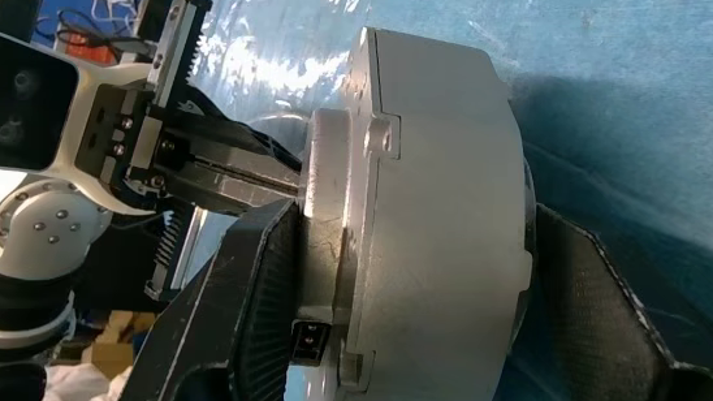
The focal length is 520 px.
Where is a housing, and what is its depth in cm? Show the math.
Location: (439, 240)
Edge pixels: (305, 241), (531, 255)
Size in pixels = sqrt((531 - 305)**2 + (255 - 241)**2) = 226 px
True size ~ 3.7 cm
Depth = focal length * true size / size in pixels = 520 * 3.7 / 226 = 8.5 cm
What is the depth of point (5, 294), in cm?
28.1
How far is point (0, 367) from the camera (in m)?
0.302
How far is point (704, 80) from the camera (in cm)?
8.6
